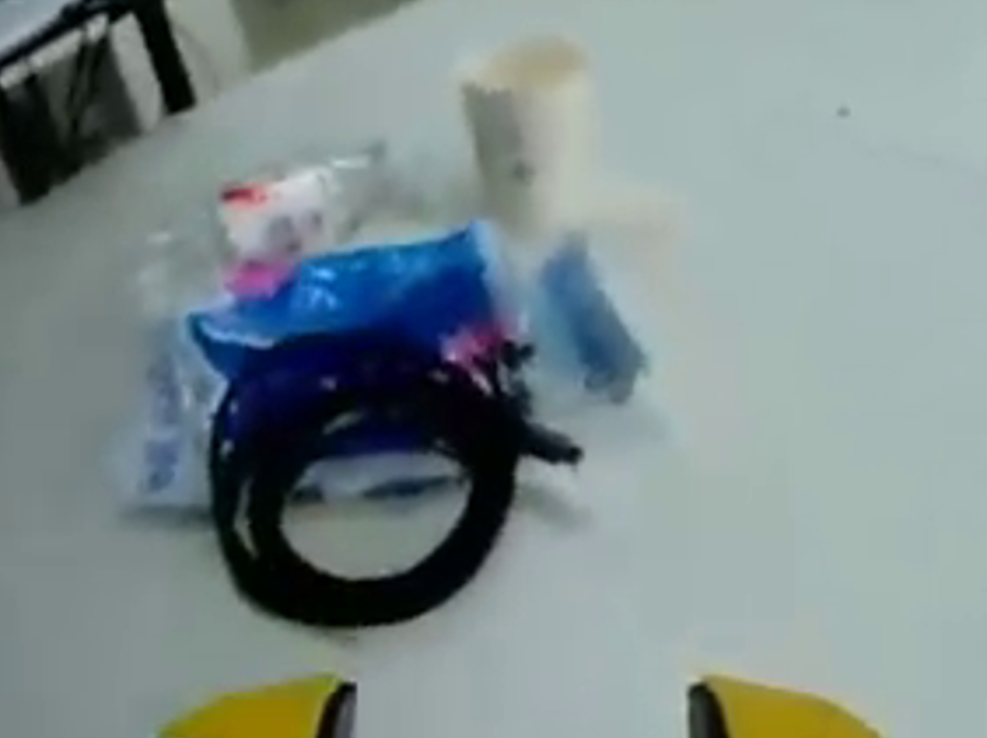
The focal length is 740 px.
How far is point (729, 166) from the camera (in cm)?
40.6
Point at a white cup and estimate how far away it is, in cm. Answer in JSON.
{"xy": [526, 99], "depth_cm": 32.5}
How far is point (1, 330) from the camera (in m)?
0.387
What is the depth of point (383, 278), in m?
0.324
